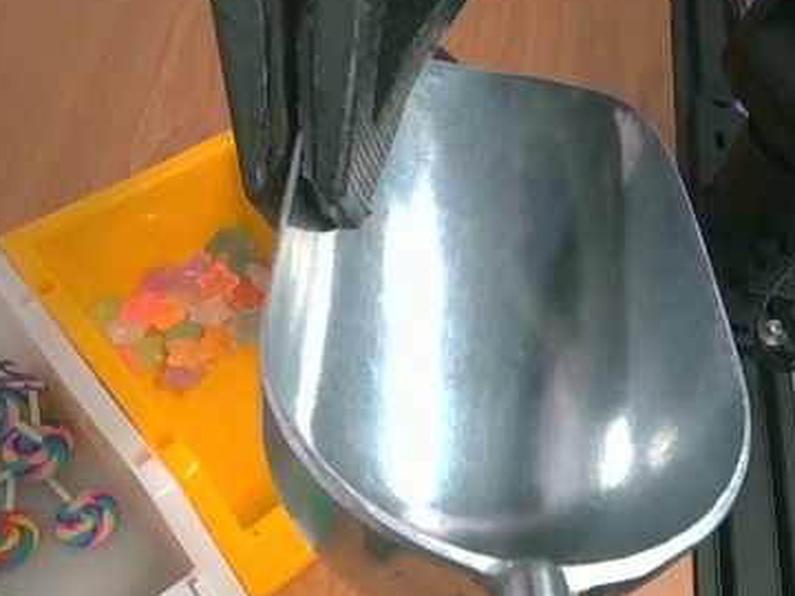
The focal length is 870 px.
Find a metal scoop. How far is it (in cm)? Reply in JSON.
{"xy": [504, 427], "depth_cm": 12.6}
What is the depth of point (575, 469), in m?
0.119
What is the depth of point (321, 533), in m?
0.093
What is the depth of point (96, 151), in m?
0.497
